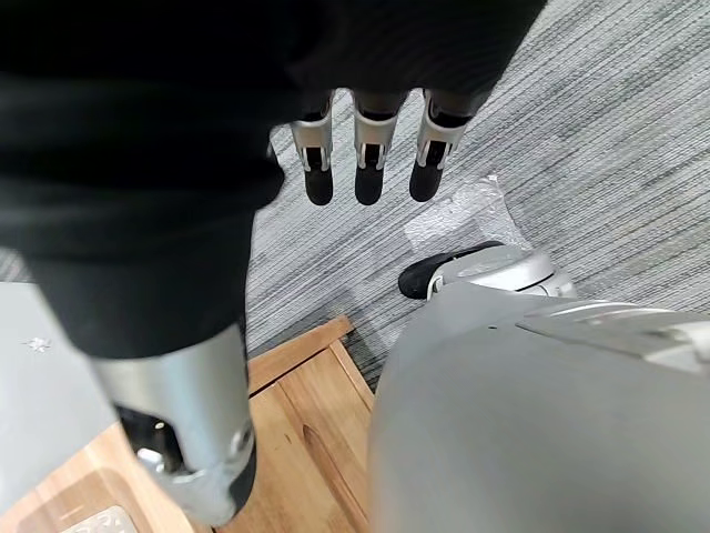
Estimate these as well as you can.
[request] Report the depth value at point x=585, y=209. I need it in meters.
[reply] 0.541 meters
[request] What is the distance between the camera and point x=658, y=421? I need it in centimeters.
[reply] 9.7 centimeters
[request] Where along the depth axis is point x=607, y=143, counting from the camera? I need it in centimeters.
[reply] 52.4 centimeters
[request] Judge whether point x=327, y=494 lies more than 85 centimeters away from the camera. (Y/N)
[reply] N
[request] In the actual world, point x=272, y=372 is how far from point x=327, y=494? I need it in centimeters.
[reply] 16.0 centimeters
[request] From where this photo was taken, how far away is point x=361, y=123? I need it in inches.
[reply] 5.4 inches
